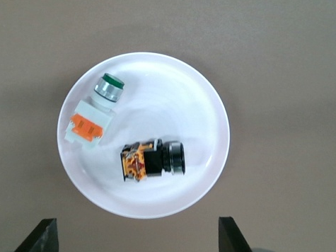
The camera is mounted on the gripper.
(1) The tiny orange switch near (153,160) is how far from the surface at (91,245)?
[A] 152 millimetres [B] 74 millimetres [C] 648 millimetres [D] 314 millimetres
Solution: [A] 152 millimetres
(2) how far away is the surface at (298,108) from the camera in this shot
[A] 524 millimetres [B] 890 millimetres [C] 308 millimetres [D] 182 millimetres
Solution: [C] 308 millimetres
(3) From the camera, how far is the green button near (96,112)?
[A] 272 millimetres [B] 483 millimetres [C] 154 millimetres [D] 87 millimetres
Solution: [A] 272 millimetres
